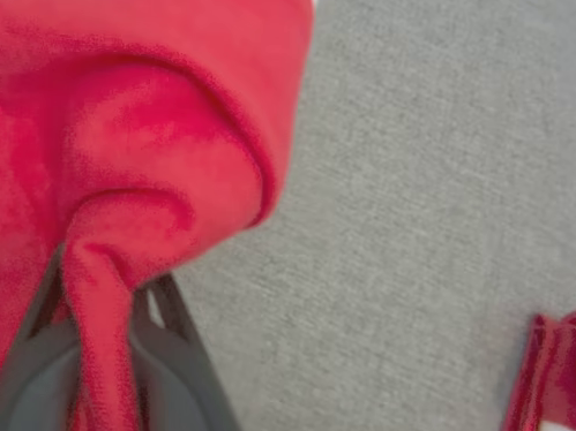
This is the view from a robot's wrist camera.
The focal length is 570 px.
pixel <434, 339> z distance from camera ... 19.9cm
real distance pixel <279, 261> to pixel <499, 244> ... 8.1cm
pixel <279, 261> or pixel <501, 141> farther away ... pixel <501, 141>
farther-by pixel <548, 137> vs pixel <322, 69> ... 3.7cm
